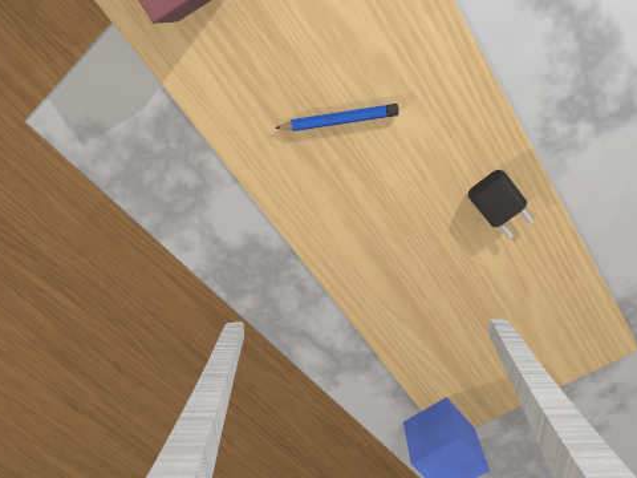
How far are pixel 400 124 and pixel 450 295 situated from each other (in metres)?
0.157

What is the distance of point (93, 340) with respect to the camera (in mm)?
1615

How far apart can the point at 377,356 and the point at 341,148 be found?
0.656 ft

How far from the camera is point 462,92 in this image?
368 mm

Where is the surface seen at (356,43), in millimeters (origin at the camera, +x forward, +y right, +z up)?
(356, 27, 138)

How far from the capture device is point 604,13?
0.347m

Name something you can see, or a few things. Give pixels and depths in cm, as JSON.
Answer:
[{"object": "cube", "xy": [445, 444], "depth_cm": 44.3}, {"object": "pencil", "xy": [341, 117], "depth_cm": 36.9}, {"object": "plug", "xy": [499, 201], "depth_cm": 37.9}]

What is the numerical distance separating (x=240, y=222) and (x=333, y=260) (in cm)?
8.4

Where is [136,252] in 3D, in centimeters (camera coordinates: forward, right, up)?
(148.5, -53.5, -4.1)

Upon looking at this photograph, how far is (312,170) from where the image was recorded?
0.394 metres

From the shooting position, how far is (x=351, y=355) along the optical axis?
0.468 metres

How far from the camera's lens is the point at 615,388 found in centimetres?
48.0

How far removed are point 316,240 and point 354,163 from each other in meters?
0.072

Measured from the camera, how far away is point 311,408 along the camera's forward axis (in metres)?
1.717

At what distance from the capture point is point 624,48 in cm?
35.6

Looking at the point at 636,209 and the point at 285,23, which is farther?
the point at 636,209
